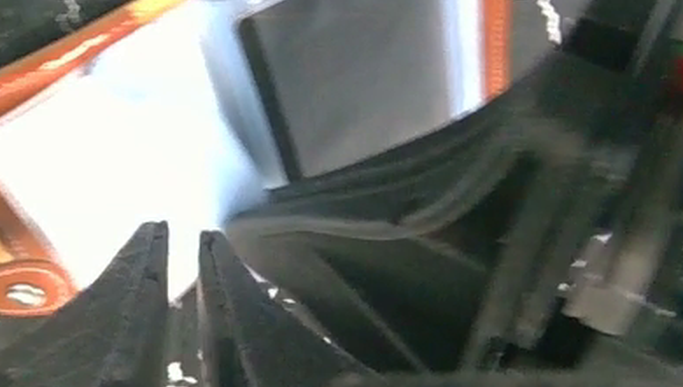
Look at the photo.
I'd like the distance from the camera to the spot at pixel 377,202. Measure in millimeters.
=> around 170 mm
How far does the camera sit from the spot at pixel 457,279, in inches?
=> around 6.4 in
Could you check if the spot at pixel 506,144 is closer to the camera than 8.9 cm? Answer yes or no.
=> no
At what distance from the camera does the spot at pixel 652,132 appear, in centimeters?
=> around 12.2 cm
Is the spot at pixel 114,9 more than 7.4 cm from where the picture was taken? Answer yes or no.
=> yes
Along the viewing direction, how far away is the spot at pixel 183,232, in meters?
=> around 0.222 m
